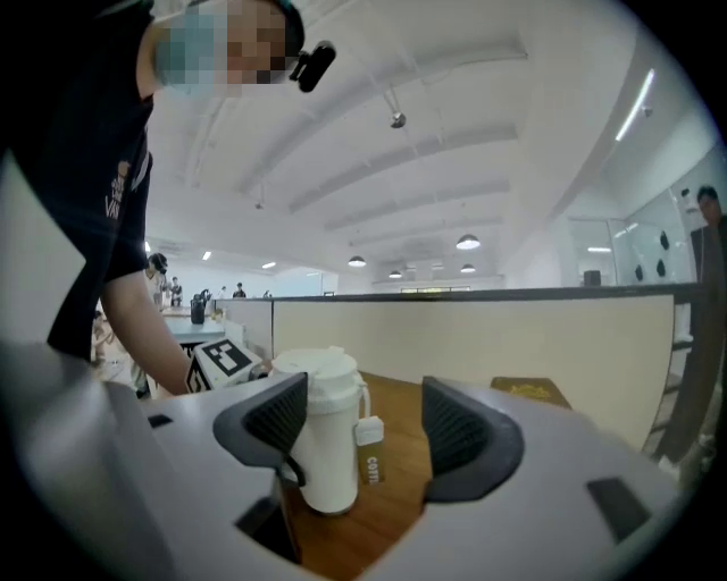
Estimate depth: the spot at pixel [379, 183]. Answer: ~3.40 metres.
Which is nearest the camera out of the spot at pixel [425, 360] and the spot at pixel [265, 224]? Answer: The spot at pixel [425, 360].
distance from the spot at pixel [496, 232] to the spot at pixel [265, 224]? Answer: ~6.76 metres.
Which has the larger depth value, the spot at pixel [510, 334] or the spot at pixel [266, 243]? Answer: The spot at pixel [266, 243].
